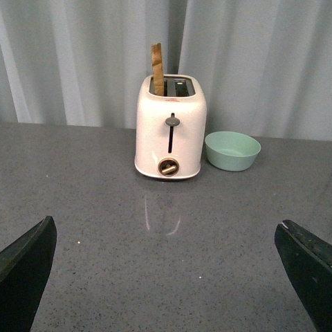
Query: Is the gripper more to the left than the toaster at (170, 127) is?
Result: Yes.
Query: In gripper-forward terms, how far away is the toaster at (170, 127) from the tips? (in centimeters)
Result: 37.6cm.
